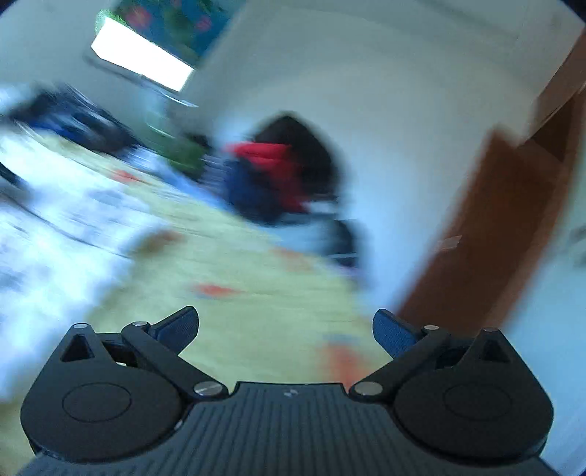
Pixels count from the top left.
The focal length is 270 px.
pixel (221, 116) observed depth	274.5 centimeters.
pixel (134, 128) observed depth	211.7 centimeters.
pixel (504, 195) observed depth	167.4 centimeters.
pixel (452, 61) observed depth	173.4 centimeters.
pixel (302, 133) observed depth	186.5 centimeters.
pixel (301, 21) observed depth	231.0 centimeters.
